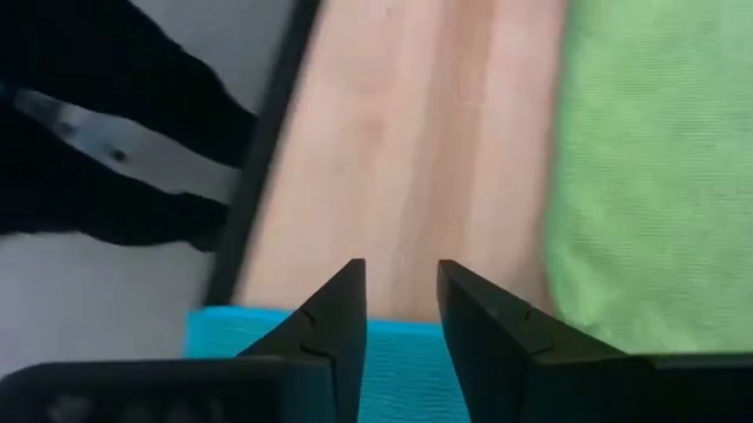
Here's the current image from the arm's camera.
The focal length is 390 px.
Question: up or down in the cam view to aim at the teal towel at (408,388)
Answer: Down.

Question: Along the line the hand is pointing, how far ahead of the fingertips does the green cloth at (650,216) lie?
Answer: 0.035 meters.

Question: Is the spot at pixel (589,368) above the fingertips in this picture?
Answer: No.

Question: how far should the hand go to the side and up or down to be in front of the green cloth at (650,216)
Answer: 0.091 meters right, 0.004 meters up.

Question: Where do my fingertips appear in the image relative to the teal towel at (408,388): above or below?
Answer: Above.

